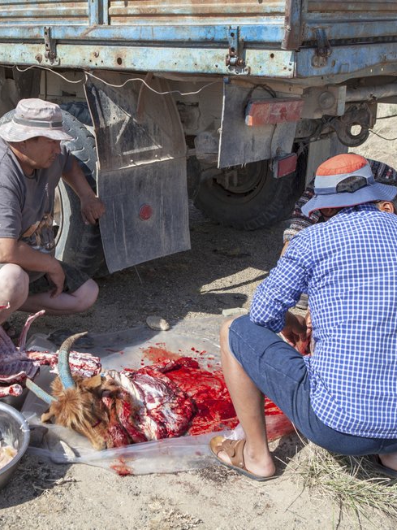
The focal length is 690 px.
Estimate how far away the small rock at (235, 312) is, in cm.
429.7
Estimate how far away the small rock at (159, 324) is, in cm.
400.8
